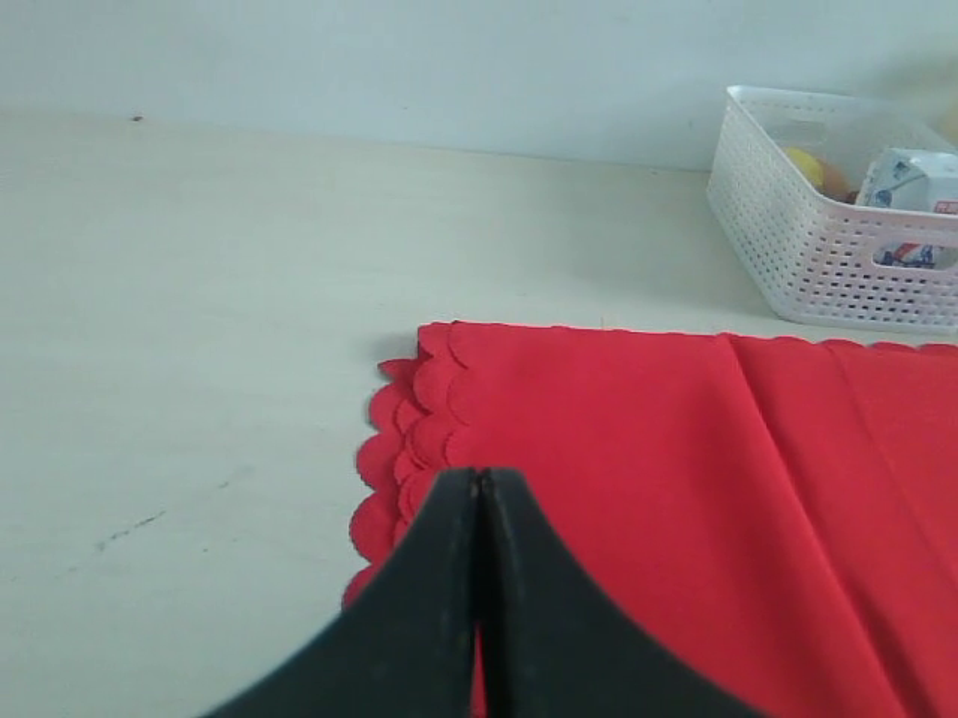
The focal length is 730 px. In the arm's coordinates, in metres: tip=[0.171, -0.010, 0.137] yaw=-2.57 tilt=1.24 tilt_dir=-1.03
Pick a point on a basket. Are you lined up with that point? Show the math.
Basket: at (838, 255)
Where the gripper would land if it went straight down: below the picture
Offset right in the picture ≈ 0.237 m
Offset up in the picture ≈ 0.310 m
Picture right, in the arm's axes = (cos(yaw), sin(yaw)) = (cos(-2.57), sin(-2.57)) = (-0.841, -0.541)
Picture up, in the arm's axes = (-sin(yaw), cos(yaw)) = (0.541, -0.841)
Move = offset right * picture right + offset up * picture up = 0.237 * (-0.841, -0.541) + 0.310 * (0.541, -0.841) = (-0.032, -0.389) m
Target = tip + move = (0.171, -0.010) + (-0.032, -0.389) = (0.139, -0.399) m
Distance to move = sqrt((-0.032)^2 + (-0.389)^2) = 0.390 m
Lined up (within 0.02 m)? 0.390 >= 0.02, so no
